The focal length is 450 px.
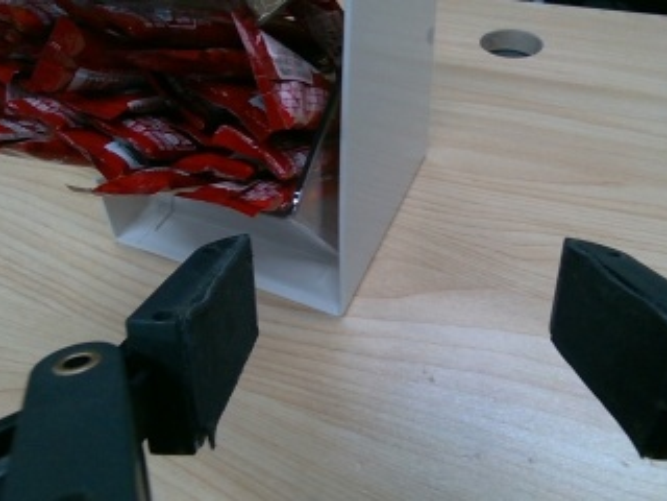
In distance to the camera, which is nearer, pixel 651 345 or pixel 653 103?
pixel 651 345

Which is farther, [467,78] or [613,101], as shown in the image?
[467,78]

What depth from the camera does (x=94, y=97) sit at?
0.477 feet

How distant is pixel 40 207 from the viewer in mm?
282

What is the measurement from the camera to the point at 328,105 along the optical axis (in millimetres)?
149

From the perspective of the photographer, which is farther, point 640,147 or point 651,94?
point 651,94

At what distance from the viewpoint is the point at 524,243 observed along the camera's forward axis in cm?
22.4

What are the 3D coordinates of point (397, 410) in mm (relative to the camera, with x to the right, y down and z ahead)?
(25, 63, 178)

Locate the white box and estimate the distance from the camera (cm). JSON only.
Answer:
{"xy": [378, 126], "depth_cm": 18.1}

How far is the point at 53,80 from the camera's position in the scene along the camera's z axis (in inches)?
5.35

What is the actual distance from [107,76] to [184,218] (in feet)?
0.41

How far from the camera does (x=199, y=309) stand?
7.4 cm

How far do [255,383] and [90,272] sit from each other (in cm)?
11.5

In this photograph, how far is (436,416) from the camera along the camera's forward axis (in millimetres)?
174

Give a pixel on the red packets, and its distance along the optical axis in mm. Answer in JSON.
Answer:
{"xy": [165, 94], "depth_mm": 148}

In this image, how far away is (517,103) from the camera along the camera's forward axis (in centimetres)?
30.2

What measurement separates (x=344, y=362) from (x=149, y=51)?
0.13 metres

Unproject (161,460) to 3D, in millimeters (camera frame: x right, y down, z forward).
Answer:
(-65, 80, 177)

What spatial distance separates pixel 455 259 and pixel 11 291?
0.739 ft
